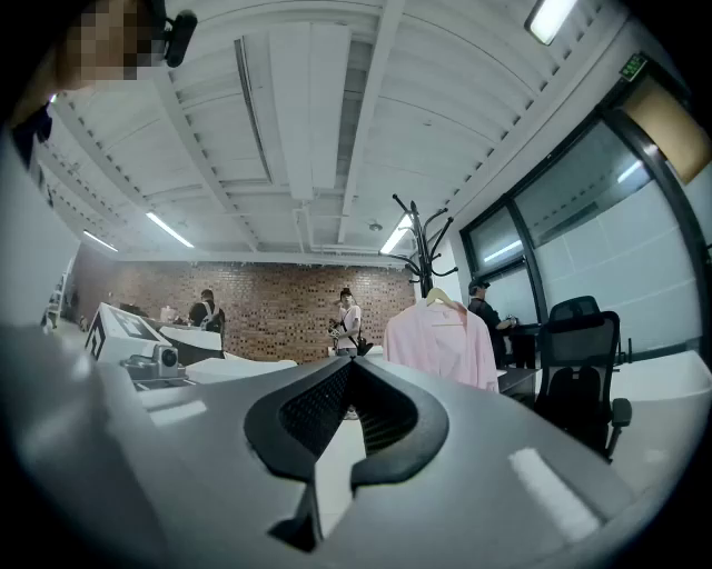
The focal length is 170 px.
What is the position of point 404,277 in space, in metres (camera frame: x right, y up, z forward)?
(1.056, 0.061, 3.681)

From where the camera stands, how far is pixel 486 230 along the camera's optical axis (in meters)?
2.115

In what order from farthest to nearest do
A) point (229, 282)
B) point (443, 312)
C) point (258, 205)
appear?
1. point (229, 282)
2. point (258, 205)
3. point (443, 312)

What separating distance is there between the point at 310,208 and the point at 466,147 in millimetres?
2219

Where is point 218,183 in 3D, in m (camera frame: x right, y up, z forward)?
(-1.831, 1.273, 1.671)

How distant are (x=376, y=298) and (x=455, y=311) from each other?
9.339 feet

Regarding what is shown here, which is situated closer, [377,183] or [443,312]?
[443,312]

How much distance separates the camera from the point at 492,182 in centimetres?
154.6

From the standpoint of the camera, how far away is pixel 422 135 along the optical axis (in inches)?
52.26

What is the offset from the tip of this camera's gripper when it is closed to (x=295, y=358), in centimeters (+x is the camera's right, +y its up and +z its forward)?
(-112.4, -138.8, 271.8)

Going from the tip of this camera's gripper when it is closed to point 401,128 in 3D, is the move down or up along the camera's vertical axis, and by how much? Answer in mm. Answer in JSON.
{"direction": "up", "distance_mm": 1528}

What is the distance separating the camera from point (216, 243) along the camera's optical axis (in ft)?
9.812

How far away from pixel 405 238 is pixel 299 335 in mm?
2810

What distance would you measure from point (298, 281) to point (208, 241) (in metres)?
2.240

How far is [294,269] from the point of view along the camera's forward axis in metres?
3.303

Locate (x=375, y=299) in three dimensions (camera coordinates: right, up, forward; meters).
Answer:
(0.376, -0.401, 3.421)

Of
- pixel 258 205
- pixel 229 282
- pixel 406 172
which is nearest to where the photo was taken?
pixel 406 172

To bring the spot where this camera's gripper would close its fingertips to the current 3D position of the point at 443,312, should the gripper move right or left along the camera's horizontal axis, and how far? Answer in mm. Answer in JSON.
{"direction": "right", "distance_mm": 330}

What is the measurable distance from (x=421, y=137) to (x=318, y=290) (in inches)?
114.33

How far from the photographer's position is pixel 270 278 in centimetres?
315.8

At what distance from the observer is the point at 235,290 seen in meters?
2.945

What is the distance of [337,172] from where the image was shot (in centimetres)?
183.6

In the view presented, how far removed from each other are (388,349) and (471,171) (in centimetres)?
242.4

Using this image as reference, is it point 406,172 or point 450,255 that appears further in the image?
point 450,255

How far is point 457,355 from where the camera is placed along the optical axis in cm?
46.2

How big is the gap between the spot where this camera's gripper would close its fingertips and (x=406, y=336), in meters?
0.437

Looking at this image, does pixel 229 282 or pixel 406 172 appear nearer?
pixel 406 172
